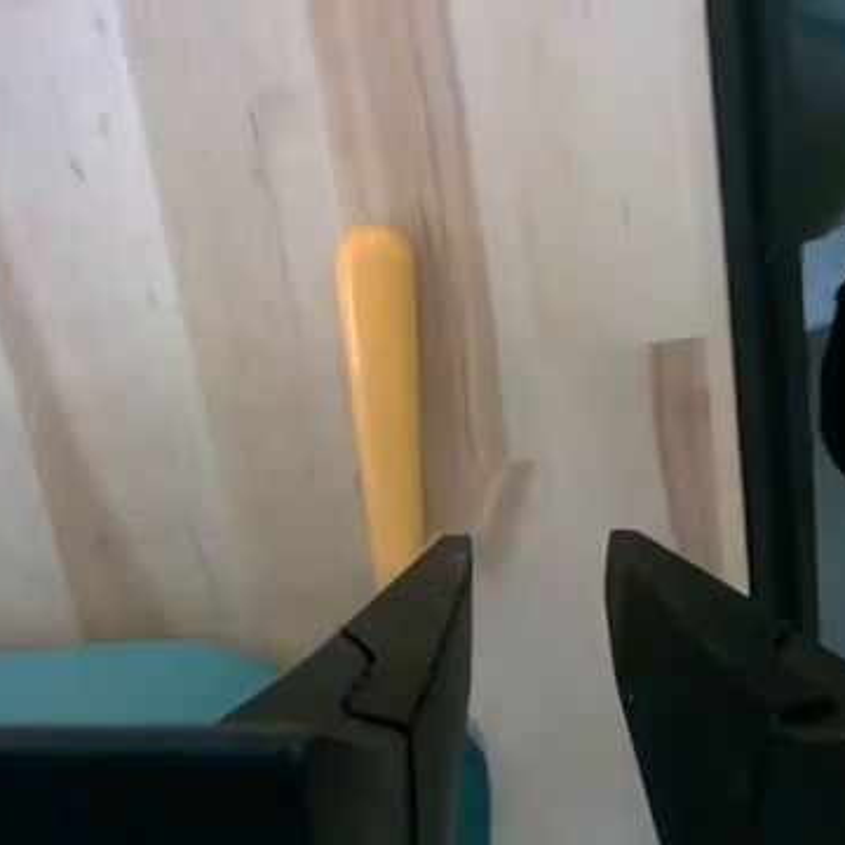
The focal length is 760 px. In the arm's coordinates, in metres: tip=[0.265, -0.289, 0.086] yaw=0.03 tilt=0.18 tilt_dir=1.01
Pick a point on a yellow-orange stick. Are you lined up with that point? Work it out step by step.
Yellow-orange stick: at (379, 386)
Where the gripper would land: (475, 428)
Offset right in the picture ~ -0.026 m
Offset up in the picture ~ 0.012 m
Picture right, in the arm's axes = (cos(yaw), sin(yaw)) = (cos(0.03), sin(0.03)) = (1.000, 0.030)
Picture up, in the arm's axes = (-sin(yaw), cos(yaw)) = (-0.030, 1.000)
Move = offset right * picture right + offset up * picture up = -0.026 * (1.000, 0.030) + 0.012 * (-0.030, 1.000) = (-0.026, 0.011) m
Target = tip + move = (0.265, -0.289) + (-0.026, 0.011) = (0.239, -0.278) m
Distance to move = sqrt((-0.026)**2 + 0.011**2) = 0.028 m
Lined up (within 0.02 m)? 0.028 >= 0.02, so no
